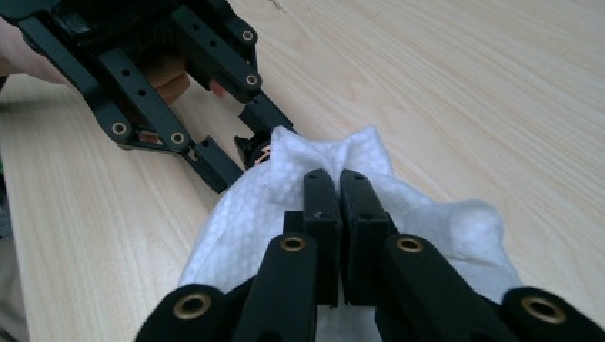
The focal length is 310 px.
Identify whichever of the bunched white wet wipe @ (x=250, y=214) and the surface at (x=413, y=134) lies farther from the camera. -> Probably the surface at (x=413, y=134).
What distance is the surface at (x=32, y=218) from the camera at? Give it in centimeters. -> The depth is 19.2 centimeters.
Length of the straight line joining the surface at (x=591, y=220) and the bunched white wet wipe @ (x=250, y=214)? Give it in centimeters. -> roughly 19.4 centimeters
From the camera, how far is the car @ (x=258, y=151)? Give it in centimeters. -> Around 14.8 centimeters.
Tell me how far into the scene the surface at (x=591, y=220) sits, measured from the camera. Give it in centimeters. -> Close to 17.3 centimeters.
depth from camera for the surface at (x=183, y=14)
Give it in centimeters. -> That's 13.8 centimeters.
